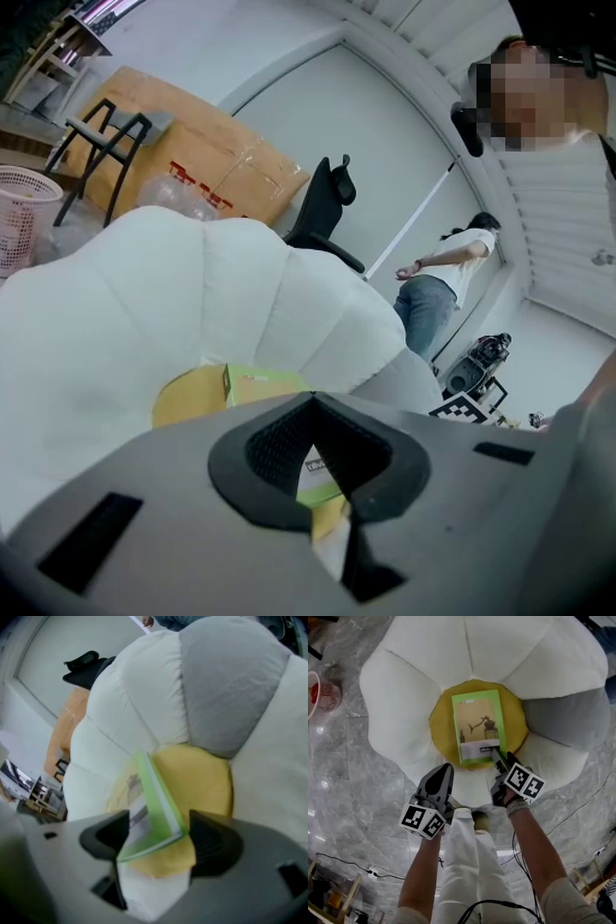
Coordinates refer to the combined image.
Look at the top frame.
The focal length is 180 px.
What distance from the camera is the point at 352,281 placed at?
496mm

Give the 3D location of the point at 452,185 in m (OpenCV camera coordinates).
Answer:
(1.440, -1.232, 1.329)

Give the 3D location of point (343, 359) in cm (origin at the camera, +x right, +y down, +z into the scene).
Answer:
(8.6, 12.5, 42.8)

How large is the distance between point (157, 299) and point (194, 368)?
5.28 inches

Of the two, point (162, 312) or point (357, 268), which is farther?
point (357, 268)

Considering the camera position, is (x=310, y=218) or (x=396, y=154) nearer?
(x=310, y=218)

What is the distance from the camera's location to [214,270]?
306 mm

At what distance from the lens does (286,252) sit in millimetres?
440

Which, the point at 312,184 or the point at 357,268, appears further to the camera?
the point at 312,184

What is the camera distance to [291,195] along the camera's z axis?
986 millimetres

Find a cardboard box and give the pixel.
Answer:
(185, 151)

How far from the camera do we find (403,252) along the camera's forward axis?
147.7cm

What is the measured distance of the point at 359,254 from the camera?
140.5 cm

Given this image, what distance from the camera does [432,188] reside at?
1317 mm

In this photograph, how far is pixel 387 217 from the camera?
1.347m

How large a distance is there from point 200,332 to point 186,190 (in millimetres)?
828

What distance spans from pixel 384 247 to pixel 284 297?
4.344ft

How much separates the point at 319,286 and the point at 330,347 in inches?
5.88
